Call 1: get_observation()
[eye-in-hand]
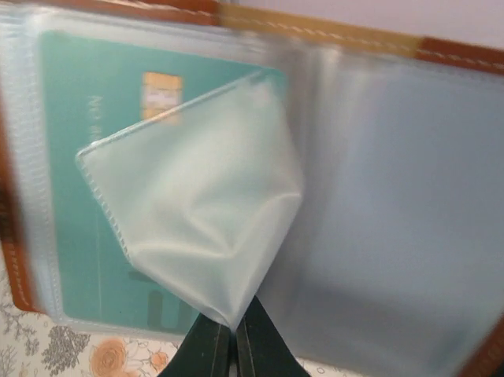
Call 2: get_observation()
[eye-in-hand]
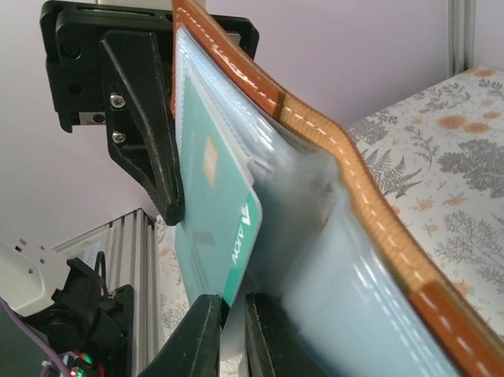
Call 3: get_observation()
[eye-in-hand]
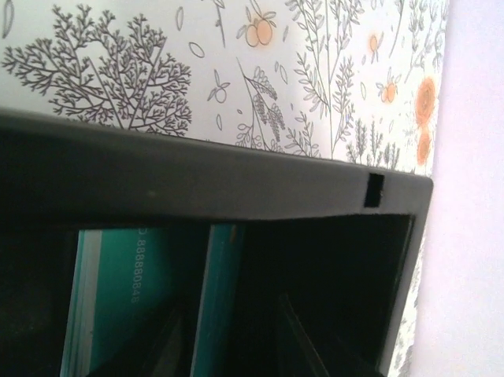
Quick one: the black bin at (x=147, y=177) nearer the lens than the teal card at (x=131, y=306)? Yep.
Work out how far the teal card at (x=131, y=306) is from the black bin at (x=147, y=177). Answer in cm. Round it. 7 cm.
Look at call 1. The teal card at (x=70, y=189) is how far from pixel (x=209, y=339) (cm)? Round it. 6 cm.
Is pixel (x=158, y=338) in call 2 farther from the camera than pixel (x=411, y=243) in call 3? Yep.
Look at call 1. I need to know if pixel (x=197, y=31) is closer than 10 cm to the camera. Yep.
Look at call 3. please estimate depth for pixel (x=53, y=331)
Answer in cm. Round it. 10 cm.
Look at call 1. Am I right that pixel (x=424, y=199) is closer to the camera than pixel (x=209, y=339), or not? Nope.
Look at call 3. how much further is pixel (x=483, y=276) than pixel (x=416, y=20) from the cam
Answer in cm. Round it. 8 cm.
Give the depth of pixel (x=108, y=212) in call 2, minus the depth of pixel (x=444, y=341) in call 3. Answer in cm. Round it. 33 cm.
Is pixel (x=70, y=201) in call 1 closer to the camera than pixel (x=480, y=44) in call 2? Yep.
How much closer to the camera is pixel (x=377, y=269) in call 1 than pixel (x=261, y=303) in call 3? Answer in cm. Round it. 2 cm.
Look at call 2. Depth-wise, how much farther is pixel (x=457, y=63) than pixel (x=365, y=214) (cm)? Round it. 64 cm.
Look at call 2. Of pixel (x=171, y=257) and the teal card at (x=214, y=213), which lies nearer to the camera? The teal card at (x=214, y=213).
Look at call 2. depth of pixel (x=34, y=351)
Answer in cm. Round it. 51 cm.
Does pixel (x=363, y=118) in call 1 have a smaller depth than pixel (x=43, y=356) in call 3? Yep.
